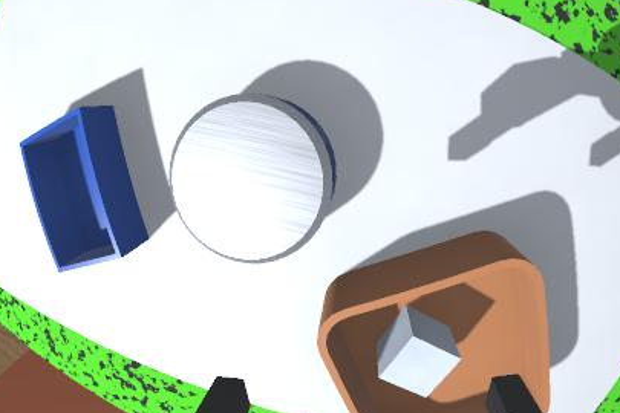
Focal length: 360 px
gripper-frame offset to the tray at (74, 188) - 8.0 in to the left, then 1.9 in up, then 4.3 in forward
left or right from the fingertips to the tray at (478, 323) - Right
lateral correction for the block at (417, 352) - Right
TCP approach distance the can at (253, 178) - 3.1 in
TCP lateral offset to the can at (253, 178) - 2.1 in to the left
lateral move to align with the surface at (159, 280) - 5.5 in to the left
